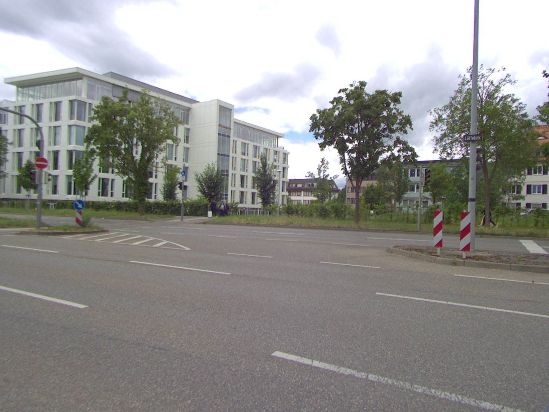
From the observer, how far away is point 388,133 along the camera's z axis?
22.9 metres

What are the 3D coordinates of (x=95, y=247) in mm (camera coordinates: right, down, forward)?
(-5575, 1230, 11710)

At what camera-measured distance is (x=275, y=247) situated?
12.4m

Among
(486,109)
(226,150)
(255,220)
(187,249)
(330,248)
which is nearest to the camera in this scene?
(187,249)

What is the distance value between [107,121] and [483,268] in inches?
1148

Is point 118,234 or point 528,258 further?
point 118,234

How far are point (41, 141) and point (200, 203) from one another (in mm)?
34673

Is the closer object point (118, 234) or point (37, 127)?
point (118, 234)

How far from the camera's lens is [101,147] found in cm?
2947

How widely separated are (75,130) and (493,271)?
2280 inches

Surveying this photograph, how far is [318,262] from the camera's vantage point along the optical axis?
9406mm

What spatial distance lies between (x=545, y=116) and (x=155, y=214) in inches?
1120

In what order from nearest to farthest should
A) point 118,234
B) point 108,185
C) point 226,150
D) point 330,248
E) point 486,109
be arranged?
point 330,248
point 118,234
point 486,109
point 108,185
point 226,150

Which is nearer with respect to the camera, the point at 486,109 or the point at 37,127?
the point at 486,109

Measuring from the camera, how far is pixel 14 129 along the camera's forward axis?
2329 inches

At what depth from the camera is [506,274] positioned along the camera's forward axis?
8.06m

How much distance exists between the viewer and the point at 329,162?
123 feet

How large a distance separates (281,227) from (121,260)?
14.3 metres

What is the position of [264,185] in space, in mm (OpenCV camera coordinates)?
(-1102, -2155, 41525)

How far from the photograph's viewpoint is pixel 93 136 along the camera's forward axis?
30552 mm

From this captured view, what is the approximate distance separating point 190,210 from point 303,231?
813 inches

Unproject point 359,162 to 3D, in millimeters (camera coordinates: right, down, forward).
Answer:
(5331, -2650, 23648)

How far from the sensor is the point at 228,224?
24358 mm
